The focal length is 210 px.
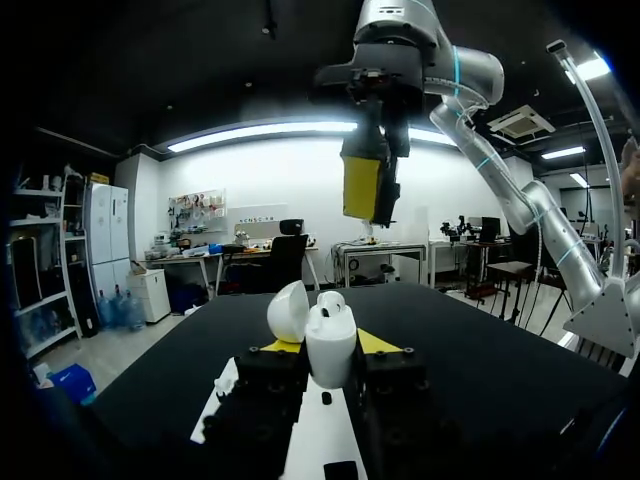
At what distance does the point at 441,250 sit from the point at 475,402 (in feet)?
11.731

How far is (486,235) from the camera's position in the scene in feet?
7.148

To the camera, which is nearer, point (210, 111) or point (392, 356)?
point (392, 356)

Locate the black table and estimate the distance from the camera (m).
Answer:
(480, 370), 0.200 m

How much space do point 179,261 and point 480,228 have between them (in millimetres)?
4328

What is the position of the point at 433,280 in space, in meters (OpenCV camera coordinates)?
(1.440, 0.417, 2.831)

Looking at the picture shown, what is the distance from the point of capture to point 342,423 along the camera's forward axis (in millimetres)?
154

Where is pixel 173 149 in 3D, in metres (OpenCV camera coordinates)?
(-2.571, -1.635, 2.329)

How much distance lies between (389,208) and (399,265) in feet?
10.856

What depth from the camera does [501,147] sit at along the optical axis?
2.906 meters

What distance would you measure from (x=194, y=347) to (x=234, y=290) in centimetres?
242.8

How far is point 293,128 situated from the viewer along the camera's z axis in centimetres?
254.0

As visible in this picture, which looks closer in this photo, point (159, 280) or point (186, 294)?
point (159, 280)

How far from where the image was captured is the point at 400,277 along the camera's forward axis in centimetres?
333.5

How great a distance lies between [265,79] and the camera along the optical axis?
2110 millimetres

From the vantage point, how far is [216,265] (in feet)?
8.976

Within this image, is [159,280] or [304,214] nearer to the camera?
[159,280]

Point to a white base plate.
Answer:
(311, 452)

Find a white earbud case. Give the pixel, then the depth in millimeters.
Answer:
(332, 352), 90 millimeters

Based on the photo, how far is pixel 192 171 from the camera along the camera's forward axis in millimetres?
2784

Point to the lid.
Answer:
[289, 312]
